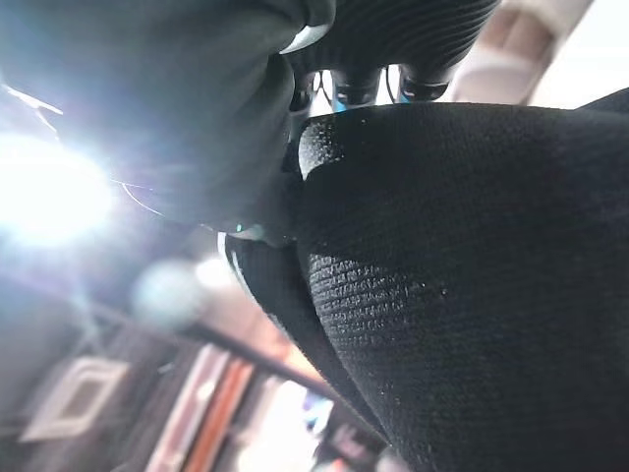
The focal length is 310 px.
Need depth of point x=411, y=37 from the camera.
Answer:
approx. 7.6 centimetres
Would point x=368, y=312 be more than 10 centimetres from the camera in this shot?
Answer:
nope
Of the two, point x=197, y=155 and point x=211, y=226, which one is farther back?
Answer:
point x=211, y=226
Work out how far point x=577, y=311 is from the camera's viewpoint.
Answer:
approx. 5.5 centimetres
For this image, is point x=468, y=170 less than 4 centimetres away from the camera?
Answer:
nope
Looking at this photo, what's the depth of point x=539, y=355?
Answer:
approx. 6.0 centimetres
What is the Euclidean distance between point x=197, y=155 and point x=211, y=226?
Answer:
approx. 2.5 centimetres
